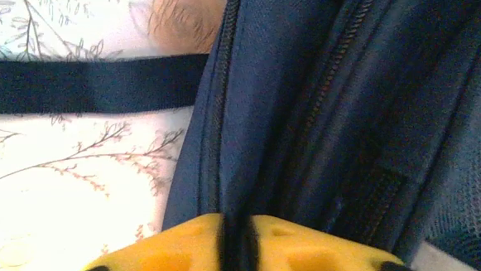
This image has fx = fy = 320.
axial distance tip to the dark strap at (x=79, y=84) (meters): 0.061
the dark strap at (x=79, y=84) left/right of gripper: left
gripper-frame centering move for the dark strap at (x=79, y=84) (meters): left by 0.071, up by 0.022
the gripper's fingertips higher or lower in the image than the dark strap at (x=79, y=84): lower
